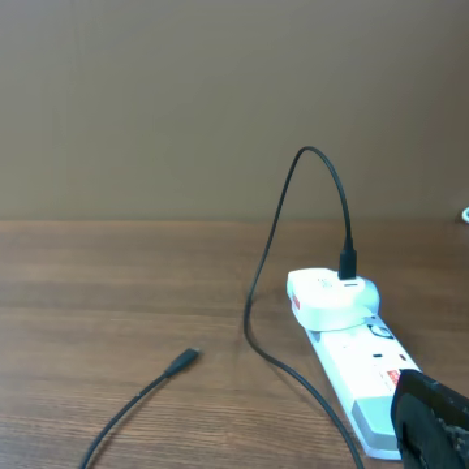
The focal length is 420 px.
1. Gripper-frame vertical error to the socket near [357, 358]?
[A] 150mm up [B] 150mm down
B
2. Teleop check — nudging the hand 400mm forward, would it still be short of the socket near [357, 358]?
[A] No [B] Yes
A
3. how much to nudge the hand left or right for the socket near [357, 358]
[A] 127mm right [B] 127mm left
A
